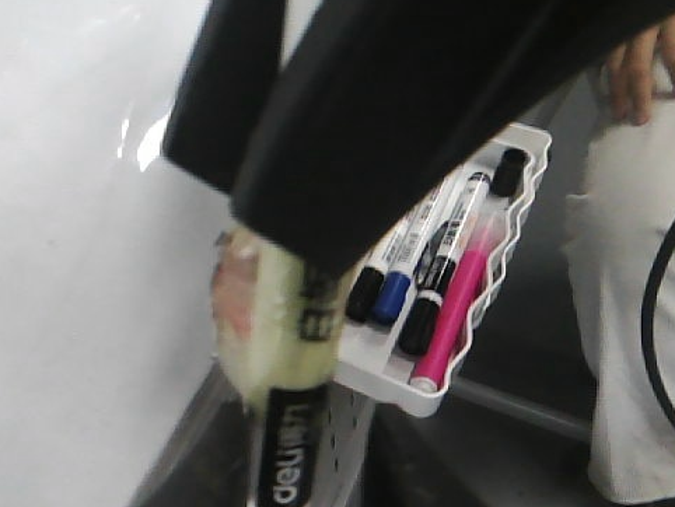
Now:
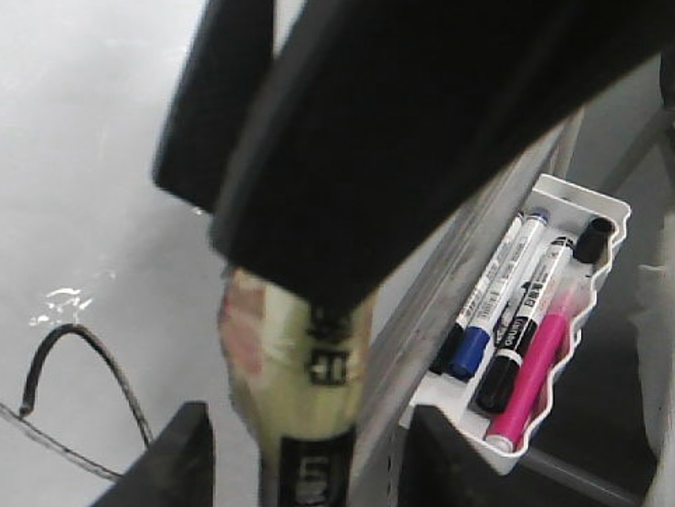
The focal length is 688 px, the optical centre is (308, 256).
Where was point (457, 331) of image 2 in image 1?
[377, 276]
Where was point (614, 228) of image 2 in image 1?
[528, 159]
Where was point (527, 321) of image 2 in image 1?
[446, 260]
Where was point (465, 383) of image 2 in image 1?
[389, 328]
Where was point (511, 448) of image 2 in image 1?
[435, 388]
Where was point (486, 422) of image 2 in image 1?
[410, 365]
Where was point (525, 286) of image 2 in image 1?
[444, 225]
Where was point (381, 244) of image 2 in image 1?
moved
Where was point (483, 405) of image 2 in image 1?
[407, 349]
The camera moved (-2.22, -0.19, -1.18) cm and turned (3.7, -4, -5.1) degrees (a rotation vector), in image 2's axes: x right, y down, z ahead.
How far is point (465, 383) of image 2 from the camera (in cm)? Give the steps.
Same point in image 1: (389, 328)
Lens distortion: small
Corrected for the turn = (389, 328) rotated by (-3.7, 4, 5.1) degrees = (430, 383)
Disparity in x = 430 − 465 = -35 px
Pixels from centre = 430 − 308 = 122 px
Depth = (focal length × move right − pixels from centre × move ahead) / disparity = (688 × (-2.22) − 122 × (-1.18)) / (-35) = (-1527.36 − (-143.96)) / (-35) = -1383.4 / (-35) = 39.5 cm
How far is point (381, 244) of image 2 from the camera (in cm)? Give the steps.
Same point in image 1: it moved, so can't triangulate
Depth by eye ≈ 7.2 cm
